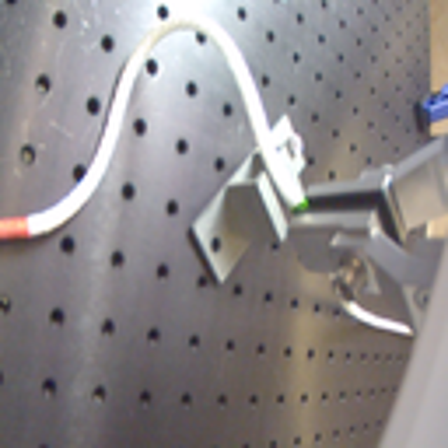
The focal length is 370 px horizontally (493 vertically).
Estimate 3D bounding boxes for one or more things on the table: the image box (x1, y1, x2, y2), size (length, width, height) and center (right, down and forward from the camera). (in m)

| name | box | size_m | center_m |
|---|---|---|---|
| gray plastic bracket | [192, 150, 287, 284] | [0.062, 0.037, 0.029] | [0.017, -0.004, 0.200] |

